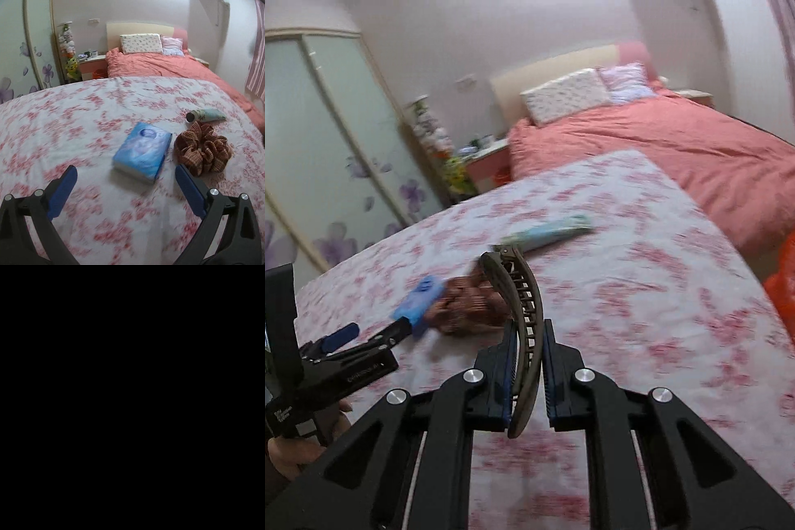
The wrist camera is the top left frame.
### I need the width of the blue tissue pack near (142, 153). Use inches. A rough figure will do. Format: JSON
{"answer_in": 2}

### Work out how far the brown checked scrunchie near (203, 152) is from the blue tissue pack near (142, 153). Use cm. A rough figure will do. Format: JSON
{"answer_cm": 8}

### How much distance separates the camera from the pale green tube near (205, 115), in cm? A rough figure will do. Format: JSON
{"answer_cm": 19}

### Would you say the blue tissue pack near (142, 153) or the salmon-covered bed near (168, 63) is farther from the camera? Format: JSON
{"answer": "salmon-covered bed"}

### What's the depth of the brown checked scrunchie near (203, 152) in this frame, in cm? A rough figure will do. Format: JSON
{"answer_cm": 13}

